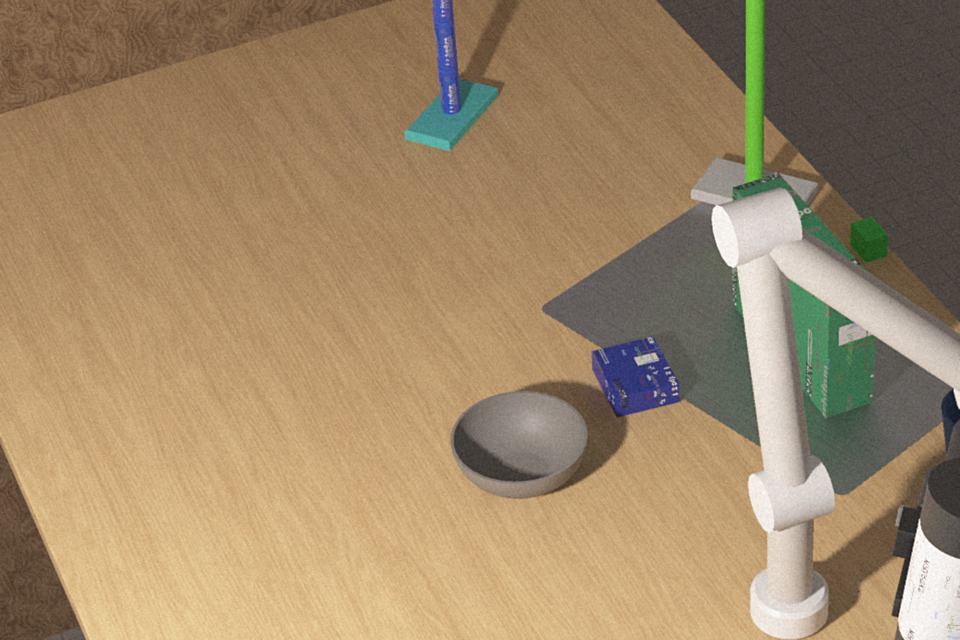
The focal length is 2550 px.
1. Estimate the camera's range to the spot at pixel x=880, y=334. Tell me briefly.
2.25m.
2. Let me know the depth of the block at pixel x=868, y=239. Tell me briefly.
Roughly 2.82m from the viewpoint.
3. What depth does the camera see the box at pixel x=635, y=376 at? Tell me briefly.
Roughly 2.68m from the viewpoint.
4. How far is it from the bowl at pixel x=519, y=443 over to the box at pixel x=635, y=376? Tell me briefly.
roughly 0.14m
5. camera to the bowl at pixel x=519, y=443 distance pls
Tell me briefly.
2.64m from the camera.
